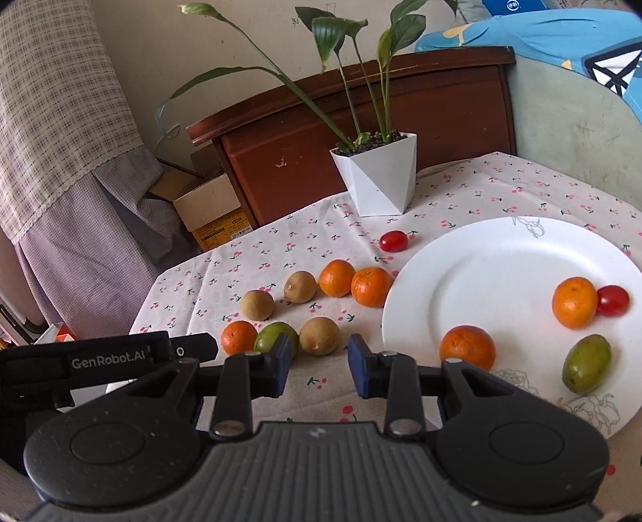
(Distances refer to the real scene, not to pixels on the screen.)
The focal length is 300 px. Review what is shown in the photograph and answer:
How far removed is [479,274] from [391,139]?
196mm

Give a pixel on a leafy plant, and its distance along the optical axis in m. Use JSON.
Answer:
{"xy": [362, 139], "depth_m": 0.316}

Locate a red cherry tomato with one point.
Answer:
(613, 300)

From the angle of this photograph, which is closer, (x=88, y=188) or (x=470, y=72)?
(x=470, y=72)

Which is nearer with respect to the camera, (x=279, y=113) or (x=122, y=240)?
(x=279, y=113)

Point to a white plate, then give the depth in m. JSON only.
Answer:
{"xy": [502, 273], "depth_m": 0.195}

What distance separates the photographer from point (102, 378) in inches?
3.76

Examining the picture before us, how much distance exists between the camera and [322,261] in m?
0.305

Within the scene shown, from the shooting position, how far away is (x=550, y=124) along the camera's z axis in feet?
0.974

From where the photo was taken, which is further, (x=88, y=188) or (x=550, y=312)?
(x=88, y=188)

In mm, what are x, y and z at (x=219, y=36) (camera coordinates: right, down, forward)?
(-248, -597, 564)

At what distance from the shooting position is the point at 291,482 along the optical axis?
0.042m

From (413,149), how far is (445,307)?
7.64 inches

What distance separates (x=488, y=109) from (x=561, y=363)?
402mm

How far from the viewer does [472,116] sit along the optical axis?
1.194 feet

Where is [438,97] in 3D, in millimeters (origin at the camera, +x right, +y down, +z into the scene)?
(172, -243, 347)

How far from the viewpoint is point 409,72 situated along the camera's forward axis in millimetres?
311

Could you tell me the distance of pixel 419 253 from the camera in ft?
0.765

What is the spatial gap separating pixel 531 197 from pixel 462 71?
21.5 cm

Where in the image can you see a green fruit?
[271,337]

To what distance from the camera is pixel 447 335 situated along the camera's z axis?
5.87 inches
